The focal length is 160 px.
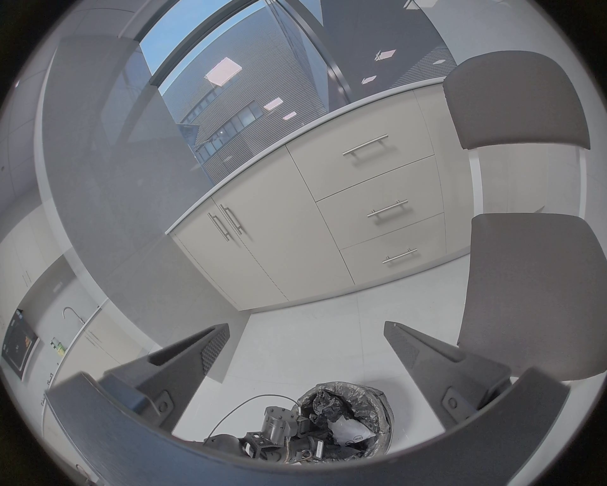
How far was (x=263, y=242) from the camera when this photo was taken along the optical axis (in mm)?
695

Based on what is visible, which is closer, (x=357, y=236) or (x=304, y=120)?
(x=357, y=236)

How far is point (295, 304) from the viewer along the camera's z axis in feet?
3.245

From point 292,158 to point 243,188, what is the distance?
0.217 meters

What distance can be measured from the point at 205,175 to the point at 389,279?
57.76 inches

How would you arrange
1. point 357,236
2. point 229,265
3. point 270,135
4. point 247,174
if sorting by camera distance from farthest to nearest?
1. point 270,135
2. point 229,265
3. point 357,236
4. point 247,174

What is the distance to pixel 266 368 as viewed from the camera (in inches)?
27.48

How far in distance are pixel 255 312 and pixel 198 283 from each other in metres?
0.465

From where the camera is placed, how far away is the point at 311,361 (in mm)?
642

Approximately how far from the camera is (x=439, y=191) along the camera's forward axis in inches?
18.27

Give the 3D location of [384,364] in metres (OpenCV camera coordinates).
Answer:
(0.304, 0.452, 0.488)

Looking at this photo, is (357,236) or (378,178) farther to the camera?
(357,236)

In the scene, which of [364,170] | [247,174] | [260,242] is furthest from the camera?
[260,242]

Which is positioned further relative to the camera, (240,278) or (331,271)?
(240,278)

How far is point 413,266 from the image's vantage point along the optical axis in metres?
0.647

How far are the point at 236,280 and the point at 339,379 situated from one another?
0.694m

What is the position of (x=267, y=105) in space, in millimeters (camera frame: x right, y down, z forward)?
(-226, -874, 832)

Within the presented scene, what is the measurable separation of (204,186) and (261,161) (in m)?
0.852

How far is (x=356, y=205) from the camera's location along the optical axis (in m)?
0.551

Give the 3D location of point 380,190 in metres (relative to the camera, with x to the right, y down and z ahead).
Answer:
(0.261, -0.181, 0.508)

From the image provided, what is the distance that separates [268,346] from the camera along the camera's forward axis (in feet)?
2.684

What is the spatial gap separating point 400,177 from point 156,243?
1124mm

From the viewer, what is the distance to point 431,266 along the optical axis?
692 millimetres
